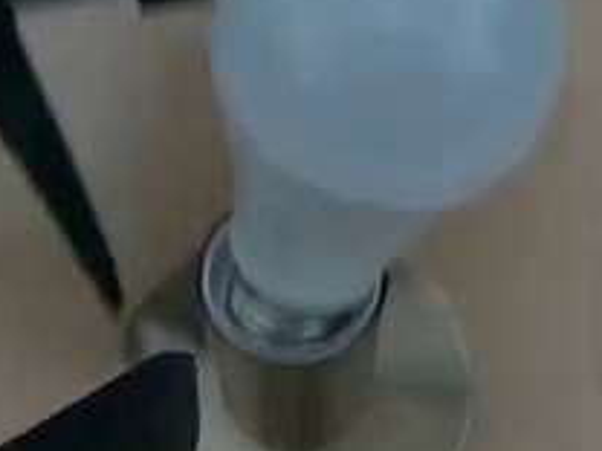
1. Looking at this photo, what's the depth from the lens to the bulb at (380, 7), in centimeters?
Around 13.6 cm
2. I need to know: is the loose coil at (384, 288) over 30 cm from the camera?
This photo doesn't show any loose coil.
